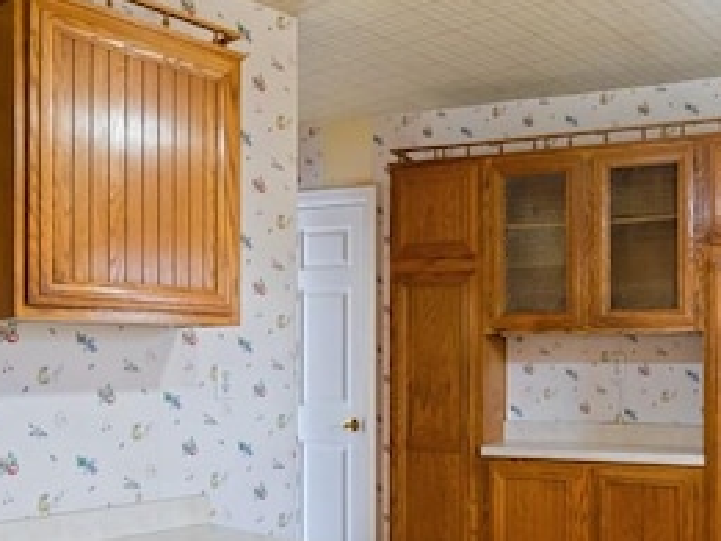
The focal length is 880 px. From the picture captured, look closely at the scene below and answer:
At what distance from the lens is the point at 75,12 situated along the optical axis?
2293mm

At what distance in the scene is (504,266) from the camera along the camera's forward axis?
3847 millimetres

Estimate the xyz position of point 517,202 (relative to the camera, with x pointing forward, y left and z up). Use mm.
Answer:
(3868, -697, 285)

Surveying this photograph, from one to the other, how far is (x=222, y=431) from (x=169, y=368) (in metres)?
0.29

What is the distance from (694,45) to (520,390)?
172 cm

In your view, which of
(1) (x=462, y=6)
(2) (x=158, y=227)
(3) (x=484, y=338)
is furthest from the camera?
(3) (x=484, y=338)

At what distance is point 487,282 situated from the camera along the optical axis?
12.6 feet

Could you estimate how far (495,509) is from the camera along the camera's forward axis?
3695 millimetres

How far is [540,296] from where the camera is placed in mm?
3772

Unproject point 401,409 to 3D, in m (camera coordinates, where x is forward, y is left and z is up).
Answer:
(4.01, -0.20, -0.65)

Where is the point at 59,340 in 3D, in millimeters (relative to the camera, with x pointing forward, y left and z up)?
(2576, 826, -210)

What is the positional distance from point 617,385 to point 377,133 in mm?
1777

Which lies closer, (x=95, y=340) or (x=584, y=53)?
(x=95, y=340)

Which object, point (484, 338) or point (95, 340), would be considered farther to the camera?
point (484, 338)

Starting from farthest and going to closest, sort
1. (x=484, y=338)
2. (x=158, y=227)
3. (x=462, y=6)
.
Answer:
(x=484, y=338)
(x=462, y=6)
(x=158, y=227)

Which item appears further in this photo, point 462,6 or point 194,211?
point 462,6

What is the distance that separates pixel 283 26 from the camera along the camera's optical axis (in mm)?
3314

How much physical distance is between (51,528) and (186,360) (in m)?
0.66

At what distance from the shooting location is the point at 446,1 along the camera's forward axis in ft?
10.4

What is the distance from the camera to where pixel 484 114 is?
4.41 m

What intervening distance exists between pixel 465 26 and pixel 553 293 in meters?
1.14

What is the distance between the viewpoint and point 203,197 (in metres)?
2.51

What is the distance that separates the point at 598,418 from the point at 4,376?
2.57 meters
